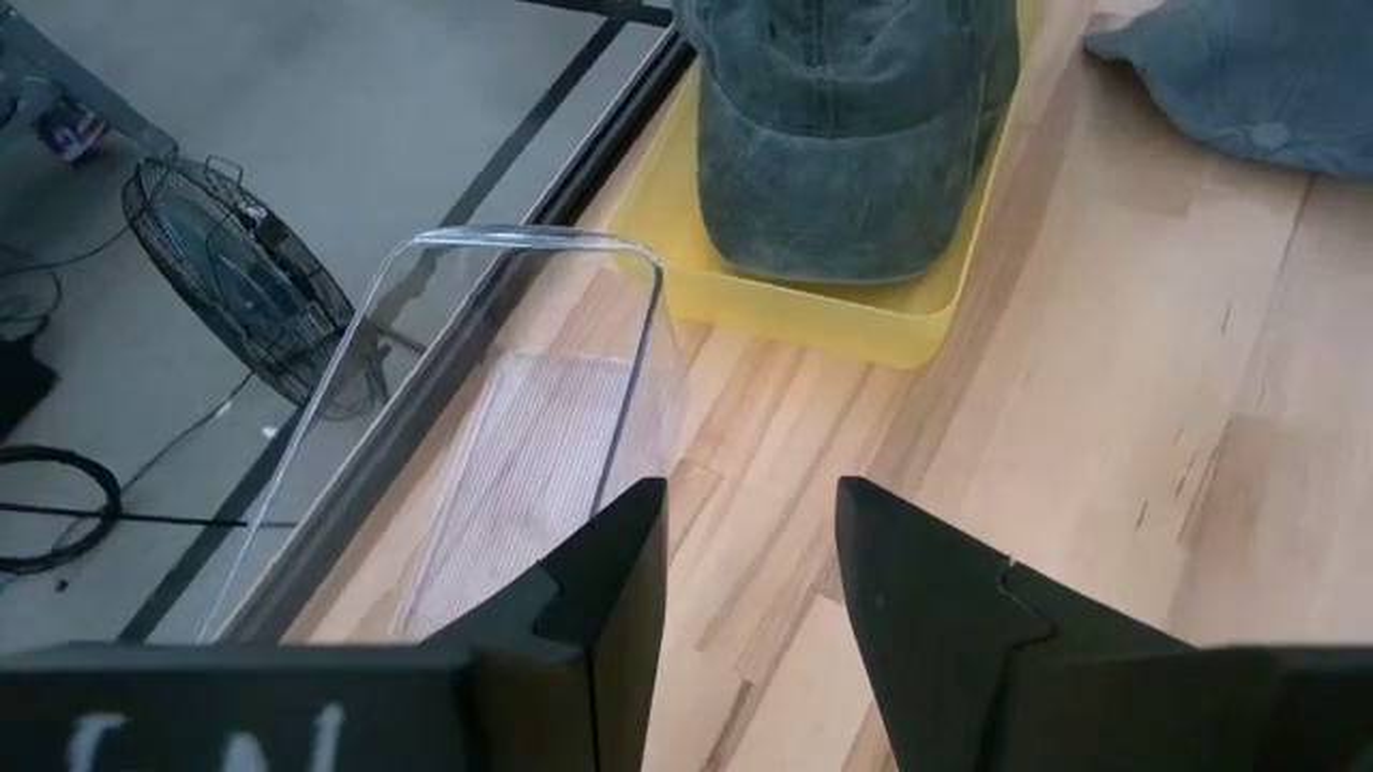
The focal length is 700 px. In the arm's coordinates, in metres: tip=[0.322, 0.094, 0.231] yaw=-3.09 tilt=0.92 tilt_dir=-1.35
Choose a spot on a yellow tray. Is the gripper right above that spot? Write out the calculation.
Yellow tray: pixel (816, 322)
Going straight down, the gripper lands at: (832, 712)
Error right in the picture: about 0.012 m, after correcting for the viewing angle (in raw pixels, the point is left of the landing spot)
Error up in the picture: about 0.179 m
Picture right, in the arm's axes = (cos(yaw), sin(yaw)) = (cos(-3.09), sin(-3.09)) = (-0.999, -0.052)
Picture up, in the arm's axes = (-sin(yaw), cos(yaw)) = (0.052, -0.999)
Move = error right * picture right + error up * picture up = 0.012 * (-0.999, -0.052) + 0.179 * (0.052, -0.999) = (-0.003, -0.179) m
New position = tip + move = (0.322, 0.094) + (-0.003, -0.179) = (0.319, -0.085) m
Length of the move = sqrt((-0.003)^2 + (-0.179)^2) = 0.179 m
Lined up (within 0.02 m)? 0.179 >= 0.02, so no
